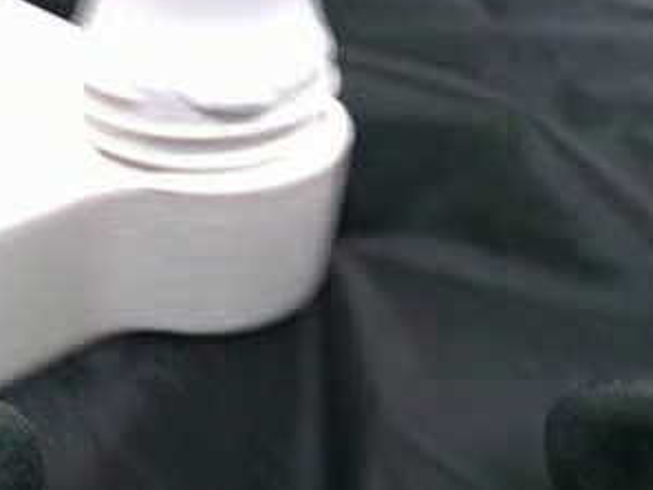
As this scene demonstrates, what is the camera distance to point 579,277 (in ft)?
0.523

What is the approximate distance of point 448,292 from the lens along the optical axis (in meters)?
0.158

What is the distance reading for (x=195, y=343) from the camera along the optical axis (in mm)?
147

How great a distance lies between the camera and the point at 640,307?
0.503 ft

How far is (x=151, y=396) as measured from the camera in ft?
0.446

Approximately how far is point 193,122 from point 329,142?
2.3 centimetres

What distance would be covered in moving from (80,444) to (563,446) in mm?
67

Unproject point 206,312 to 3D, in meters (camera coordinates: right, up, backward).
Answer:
(-0.020, -0.011, -0.143)

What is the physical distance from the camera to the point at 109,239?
13.4 cm

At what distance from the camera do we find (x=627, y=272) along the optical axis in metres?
0.160

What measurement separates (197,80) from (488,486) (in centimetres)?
6.9

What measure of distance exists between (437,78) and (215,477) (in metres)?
0.121

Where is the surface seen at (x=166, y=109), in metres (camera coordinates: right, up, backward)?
(-0.023, 0.020, -0.129)

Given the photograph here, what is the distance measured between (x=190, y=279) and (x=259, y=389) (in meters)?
0.020

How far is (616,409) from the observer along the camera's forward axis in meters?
0.093

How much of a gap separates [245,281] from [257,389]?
1.7 centimetres

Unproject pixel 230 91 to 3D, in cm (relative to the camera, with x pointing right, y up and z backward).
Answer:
(-1.4, 2.2, -13.0)

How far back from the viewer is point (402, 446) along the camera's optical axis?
12.4 centimetres
